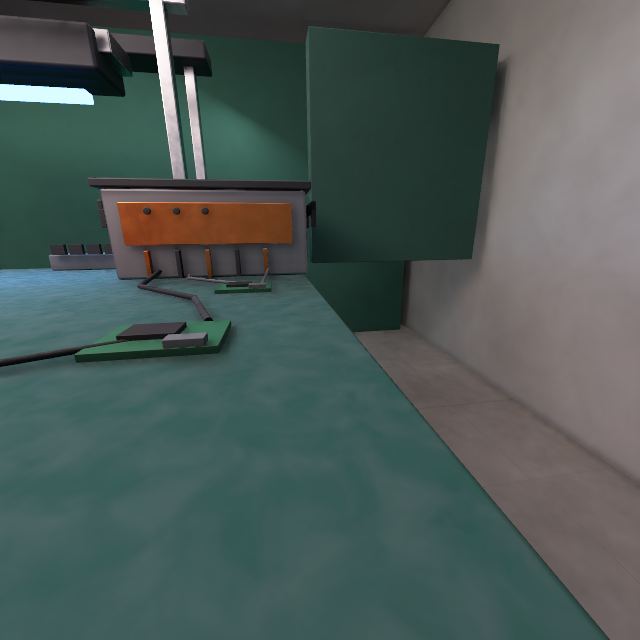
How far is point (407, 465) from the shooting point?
0.204m

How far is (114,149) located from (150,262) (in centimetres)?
186.5

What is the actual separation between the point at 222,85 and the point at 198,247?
192.7 centimetres

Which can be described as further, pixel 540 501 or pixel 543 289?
pixel 543 289

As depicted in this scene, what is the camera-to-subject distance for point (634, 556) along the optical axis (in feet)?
2.932

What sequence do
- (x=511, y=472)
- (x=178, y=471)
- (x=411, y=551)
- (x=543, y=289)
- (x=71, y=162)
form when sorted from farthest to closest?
(x=71, y=162) → (x=543, y=289) → (x=511, y=472) → (x=178, y=471) → (x=411, y=551)

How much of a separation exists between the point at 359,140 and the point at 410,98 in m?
0.352

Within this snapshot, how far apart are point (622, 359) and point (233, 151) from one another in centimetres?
276.0

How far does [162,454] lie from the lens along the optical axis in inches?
8.55

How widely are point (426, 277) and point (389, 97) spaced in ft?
4.917

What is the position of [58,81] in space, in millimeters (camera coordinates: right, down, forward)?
(-1147, -1046, 1276)

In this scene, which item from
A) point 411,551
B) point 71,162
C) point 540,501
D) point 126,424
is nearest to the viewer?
point 411,551

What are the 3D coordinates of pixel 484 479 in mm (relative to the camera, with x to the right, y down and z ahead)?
(667, 647, 1181)

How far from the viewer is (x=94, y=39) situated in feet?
3.878

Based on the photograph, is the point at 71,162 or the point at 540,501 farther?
the point at 71,162

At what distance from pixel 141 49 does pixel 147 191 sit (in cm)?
87.1

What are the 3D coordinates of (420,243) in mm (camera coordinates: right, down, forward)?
(627, -477, 1817)

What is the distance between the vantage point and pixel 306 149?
2.472m

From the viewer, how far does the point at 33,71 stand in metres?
1.198

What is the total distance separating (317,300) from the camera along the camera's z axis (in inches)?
28.83

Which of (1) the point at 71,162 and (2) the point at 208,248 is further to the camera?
(1) the point at 71,162

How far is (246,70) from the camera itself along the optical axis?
2.258m

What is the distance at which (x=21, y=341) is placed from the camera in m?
0.461
